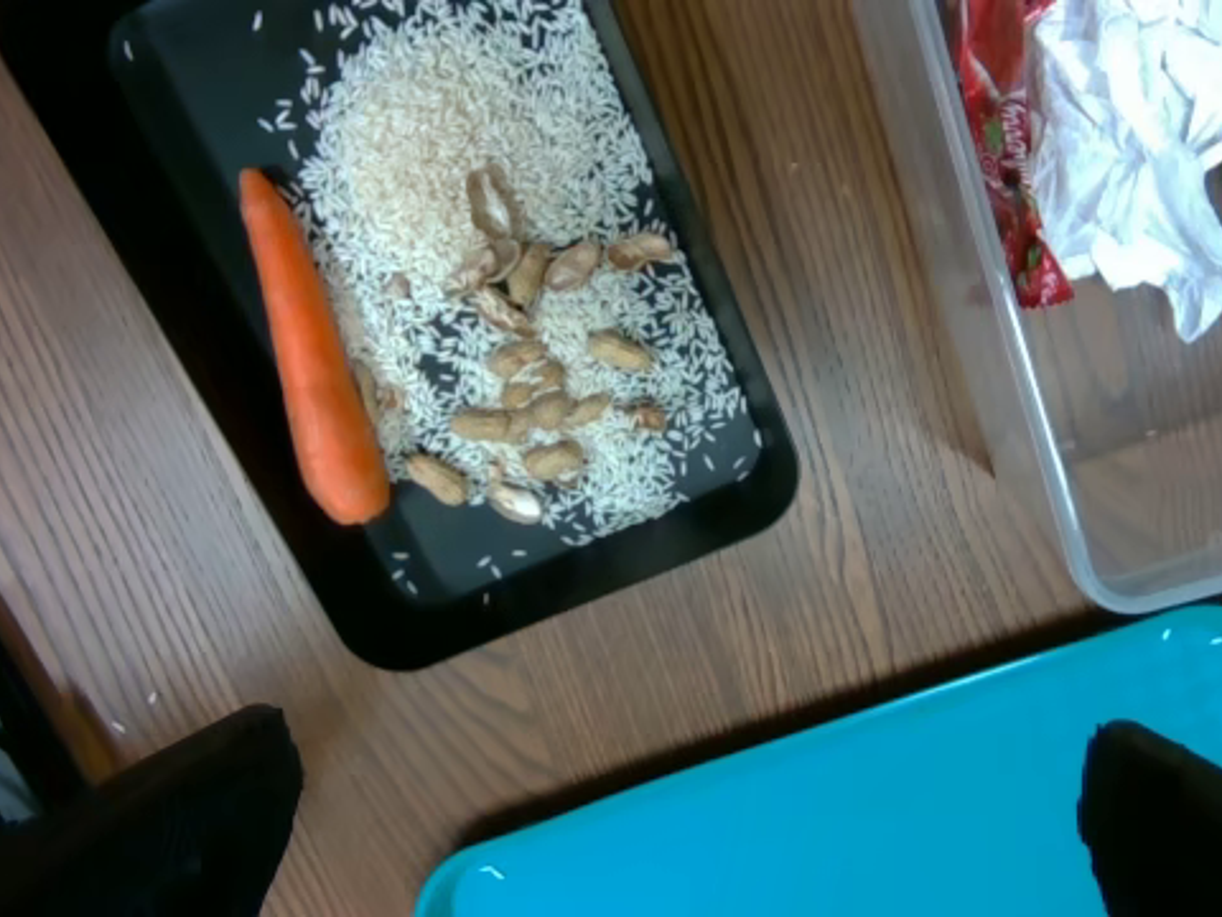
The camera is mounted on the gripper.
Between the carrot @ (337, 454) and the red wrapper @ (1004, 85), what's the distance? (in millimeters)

268 mm

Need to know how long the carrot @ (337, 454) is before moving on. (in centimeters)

13.5 cm

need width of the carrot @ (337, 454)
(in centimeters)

2.2 cm

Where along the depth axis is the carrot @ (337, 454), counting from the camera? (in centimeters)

30.9 cm

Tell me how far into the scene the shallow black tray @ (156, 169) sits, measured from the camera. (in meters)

0.300 m

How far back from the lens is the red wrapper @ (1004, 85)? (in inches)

10.7 in

